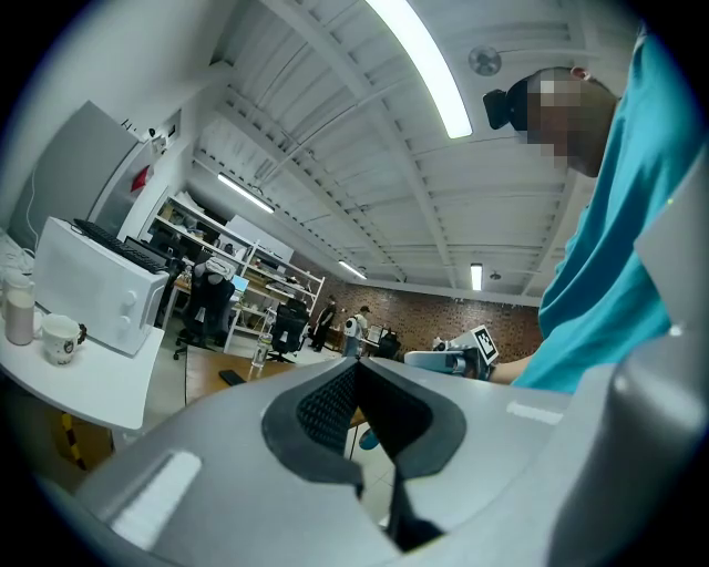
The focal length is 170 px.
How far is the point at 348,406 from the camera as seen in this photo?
0.091 m

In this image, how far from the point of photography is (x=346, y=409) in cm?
8.9

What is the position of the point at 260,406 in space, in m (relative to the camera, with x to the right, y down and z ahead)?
(-0.038, 0.050, 0.051)

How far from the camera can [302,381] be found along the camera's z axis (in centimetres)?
7.2

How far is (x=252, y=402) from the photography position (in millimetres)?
53

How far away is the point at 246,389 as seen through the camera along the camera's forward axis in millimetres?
60

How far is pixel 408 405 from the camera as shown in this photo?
2.55 inches

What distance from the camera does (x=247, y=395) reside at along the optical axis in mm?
56

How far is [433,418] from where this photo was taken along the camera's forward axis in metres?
0.048

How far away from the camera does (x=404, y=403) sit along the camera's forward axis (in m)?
0.067

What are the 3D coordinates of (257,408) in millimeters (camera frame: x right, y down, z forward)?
(-39, 50, 50)

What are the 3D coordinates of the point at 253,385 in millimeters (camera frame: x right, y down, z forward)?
(-49, 50, 64)
